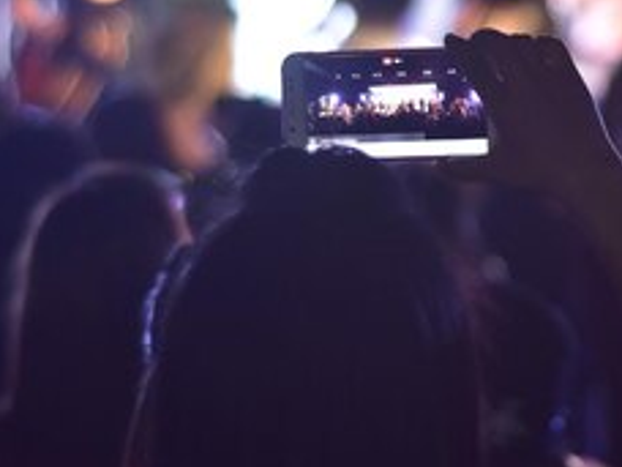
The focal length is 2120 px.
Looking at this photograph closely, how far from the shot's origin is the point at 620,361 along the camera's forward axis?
331 centimetres

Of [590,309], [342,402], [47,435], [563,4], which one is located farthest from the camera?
[563,4]

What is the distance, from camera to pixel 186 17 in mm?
9148

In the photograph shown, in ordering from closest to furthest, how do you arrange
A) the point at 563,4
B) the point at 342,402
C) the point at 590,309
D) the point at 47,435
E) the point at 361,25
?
the point at 342,402, the point at 47,435, the point at 590,309, the point at 361,25, the point at 563,4

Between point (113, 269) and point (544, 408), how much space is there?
0.65 meters

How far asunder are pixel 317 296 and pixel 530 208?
2620 millimetres

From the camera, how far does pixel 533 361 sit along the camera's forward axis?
2899mm

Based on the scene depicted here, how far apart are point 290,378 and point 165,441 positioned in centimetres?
12

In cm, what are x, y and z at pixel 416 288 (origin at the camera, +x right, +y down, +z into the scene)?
(8, 4, 164)

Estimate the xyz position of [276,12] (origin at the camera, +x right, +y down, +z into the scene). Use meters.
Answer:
(-0.18, -1.18, 11.35)

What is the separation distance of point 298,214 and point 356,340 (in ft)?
0.40

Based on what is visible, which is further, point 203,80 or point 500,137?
point 203,80

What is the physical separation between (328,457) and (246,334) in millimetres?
113

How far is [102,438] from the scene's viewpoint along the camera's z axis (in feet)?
8.27

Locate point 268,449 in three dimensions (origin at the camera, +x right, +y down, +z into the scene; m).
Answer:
(-0.03, 0.16, 1.62)

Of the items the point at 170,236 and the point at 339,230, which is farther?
the point at 170,236

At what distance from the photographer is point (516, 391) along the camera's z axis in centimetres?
287

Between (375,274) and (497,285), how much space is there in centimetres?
146

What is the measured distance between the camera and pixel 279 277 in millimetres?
1642

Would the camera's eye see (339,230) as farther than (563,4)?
No

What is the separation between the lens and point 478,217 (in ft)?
15.2

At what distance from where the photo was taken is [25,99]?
1022 cm

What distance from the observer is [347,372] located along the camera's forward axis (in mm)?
1612
